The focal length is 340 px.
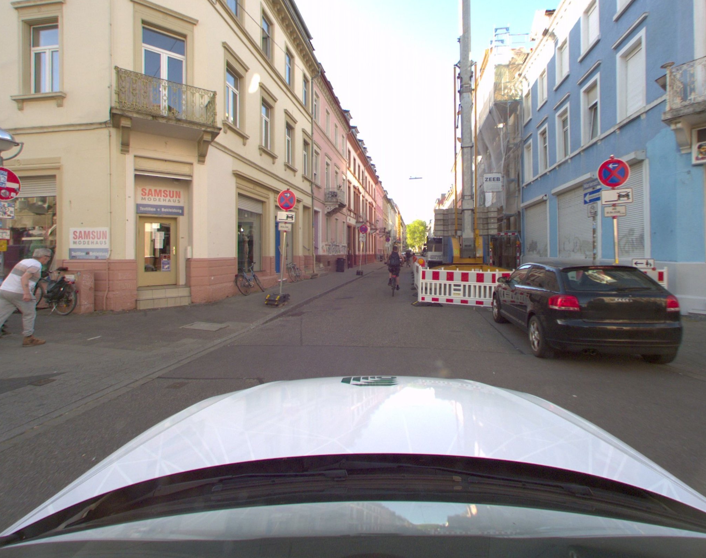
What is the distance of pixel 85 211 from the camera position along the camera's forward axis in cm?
866

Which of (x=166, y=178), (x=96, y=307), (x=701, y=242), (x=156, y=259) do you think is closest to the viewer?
(x=701, y=242)

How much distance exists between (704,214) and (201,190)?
12417 mm

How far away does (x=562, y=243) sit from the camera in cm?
1363

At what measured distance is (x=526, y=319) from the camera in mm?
5388

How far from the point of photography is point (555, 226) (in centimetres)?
1430

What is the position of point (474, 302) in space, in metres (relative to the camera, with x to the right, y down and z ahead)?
(3.30, 0.61, 9.15)

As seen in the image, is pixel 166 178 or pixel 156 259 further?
pixel 156 259

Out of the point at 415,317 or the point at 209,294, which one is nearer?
the point at 415,317

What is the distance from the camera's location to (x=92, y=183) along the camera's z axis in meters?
8.57

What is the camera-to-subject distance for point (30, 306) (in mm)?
5899

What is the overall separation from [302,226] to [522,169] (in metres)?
12.7

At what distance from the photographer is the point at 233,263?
36.5 feet

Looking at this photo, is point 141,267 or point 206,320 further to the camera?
point 141,267

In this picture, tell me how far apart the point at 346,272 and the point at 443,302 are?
12.5 m

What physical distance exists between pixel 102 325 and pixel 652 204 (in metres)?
13.2

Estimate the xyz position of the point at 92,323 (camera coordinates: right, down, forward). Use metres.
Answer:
(-5.42, 0.89, 7.36)

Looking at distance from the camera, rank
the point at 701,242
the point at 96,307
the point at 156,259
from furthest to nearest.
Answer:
the point at 156,259
the point at 96,307
the point at 701,242

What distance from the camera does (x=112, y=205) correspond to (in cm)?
851

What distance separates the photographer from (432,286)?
47.8 ft

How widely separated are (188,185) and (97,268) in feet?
10.3

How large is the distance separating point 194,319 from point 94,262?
3188 mm

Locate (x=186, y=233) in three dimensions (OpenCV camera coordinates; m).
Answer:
(-4.99, -1.38, 10.22)
